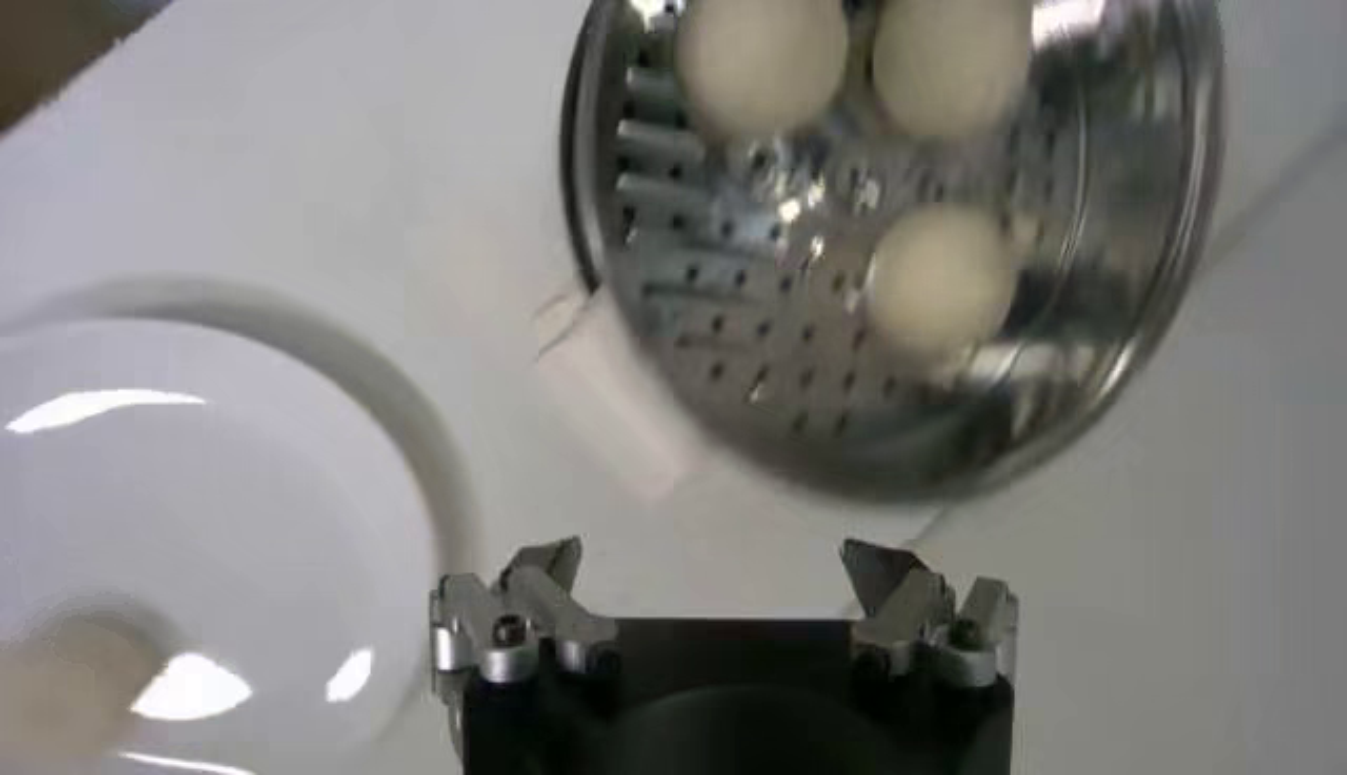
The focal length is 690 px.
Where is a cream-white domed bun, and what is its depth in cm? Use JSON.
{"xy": [760, 47], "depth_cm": 27.7}
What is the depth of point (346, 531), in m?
0.447
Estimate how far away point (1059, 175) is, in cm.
37.1
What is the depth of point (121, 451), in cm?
40.9
